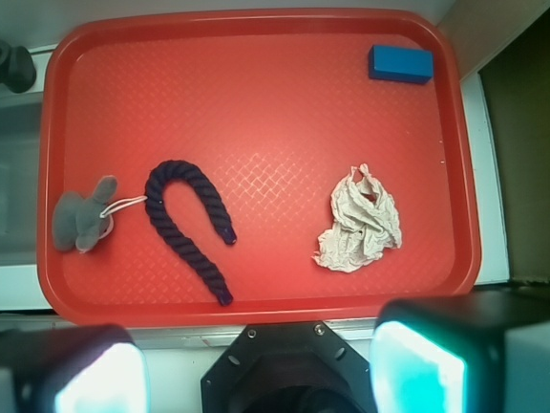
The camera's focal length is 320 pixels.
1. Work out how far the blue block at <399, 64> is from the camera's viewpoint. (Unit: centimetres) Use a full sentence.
From where the picture was taken, the blue block at <399, 64> is about 30.2 centimetres away.
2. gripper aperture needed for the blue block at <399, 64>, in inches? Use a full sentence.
Side to side, the width of the blue block at <399, 64> is about 1.4 inches.
